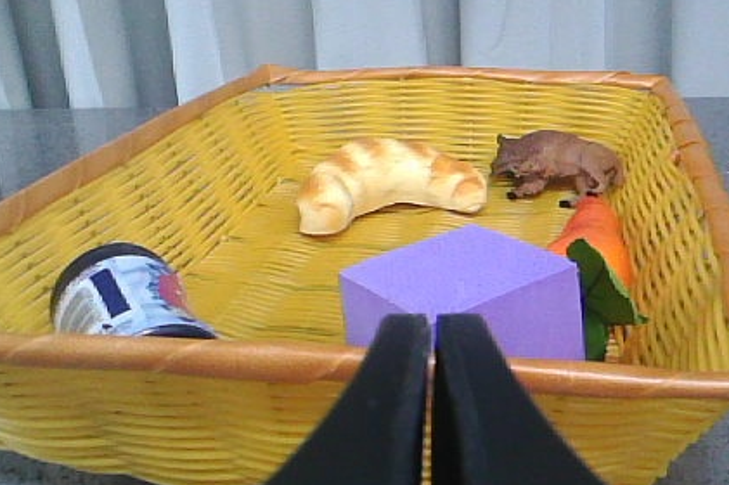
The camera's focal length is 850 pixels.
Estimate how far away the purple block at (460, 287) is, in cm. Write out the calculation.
Actual size ≈ 8.3 cm
Opposite edges: (341, 279), (581, 297)
Size in the image = √((581 − 341)² + (297 − 279)²) = 241 px
Distance from the camera = focal length × actual size / size in the image = 850 × 8.3 / 241 = 29.3 cm
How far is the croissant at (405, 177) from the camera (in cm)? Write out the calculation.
Actual size ≈ 10.5 cm
Opposite edges: (298, 194), (474, 167)
Size in the image = √((474 − 298)² + (194 − 167)²) = 178 px
Distance from the camera = focal length × actual size / size in the image = 850 × 10.5 / 178 = 50.1 cm
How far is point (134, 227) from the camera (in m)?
0.408
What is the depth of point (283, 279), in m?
0.430
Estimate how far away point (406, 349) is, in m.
0.099
